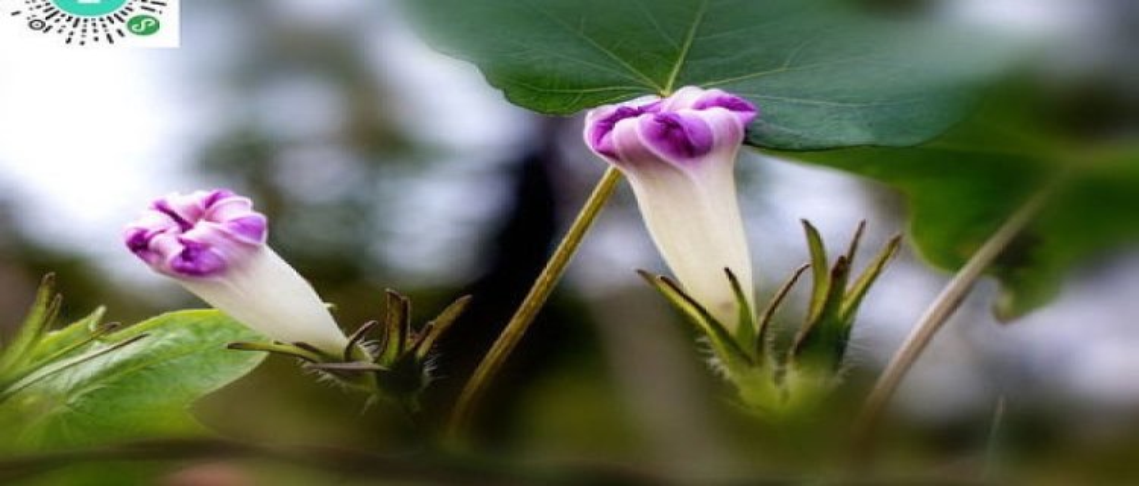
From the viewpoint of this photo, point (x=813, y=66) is 33.4 centimeters away.
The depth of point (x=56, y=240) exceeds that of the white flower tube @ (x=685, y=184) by 9.0 centimeters.
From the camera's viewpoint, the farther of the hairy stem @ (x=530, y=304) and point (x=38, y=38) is point (x=38, y=38).
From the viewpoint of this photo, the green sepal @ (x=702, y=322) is 30.6 centimeters away.
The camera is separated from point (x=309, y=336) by 31.9 centimeters.
